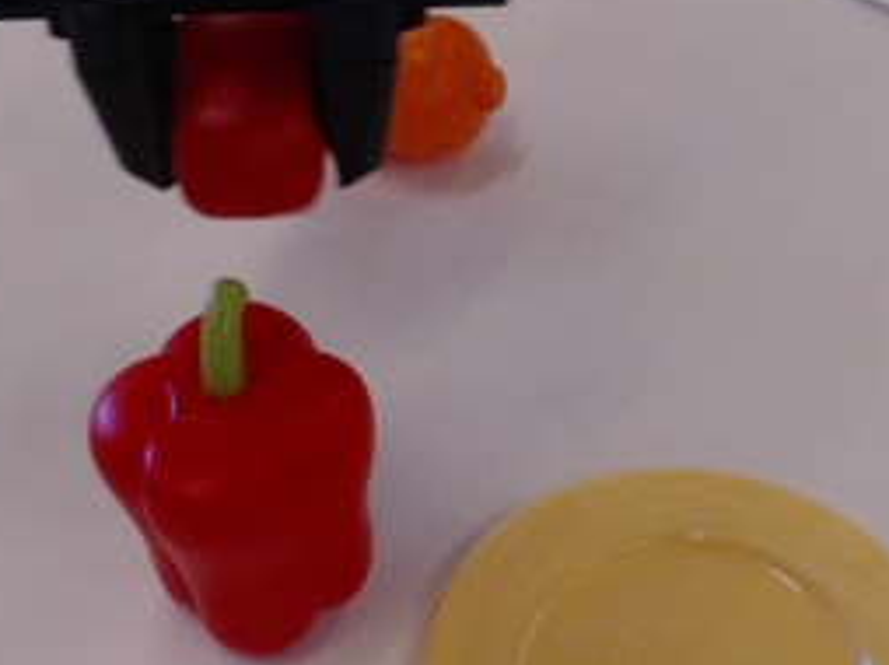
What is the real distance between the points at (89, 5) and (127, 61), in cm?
1.4
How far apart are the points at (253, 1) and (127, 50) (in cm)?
2.5
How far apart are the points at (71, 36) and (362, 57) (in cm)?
5.3
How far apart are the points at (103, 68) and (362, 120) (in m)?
0.05
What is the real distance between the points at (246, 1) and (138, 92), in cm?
2.7
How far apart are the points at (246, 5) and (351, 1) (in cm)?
2.4
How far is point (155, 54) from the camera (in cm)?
40.7
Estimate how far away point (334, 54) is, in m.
0.39
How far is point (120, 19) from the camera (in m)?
0.39
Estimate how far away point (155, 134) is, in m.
0.41
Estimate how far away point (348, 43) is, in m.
0.39
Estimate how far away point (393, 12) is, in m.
0.38
